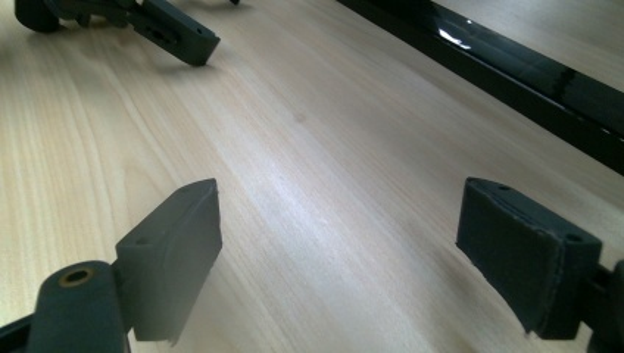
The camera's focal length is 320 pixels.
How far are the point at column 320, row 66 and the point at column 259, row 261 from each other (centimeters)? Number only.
11.7
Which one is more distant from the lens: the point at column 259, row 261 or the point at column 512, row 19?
point at column 512, row 19
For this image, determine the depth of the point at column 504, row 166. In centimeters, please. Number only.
13.5
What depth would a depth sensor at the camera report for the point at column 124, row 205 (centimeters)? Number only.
13.6
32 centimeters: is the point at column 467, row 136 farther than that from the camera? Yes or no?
no
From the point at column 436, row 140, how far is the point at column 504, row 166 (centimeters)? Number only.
3.0
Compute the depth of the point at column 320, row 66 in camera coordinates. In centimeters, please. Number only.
18.3
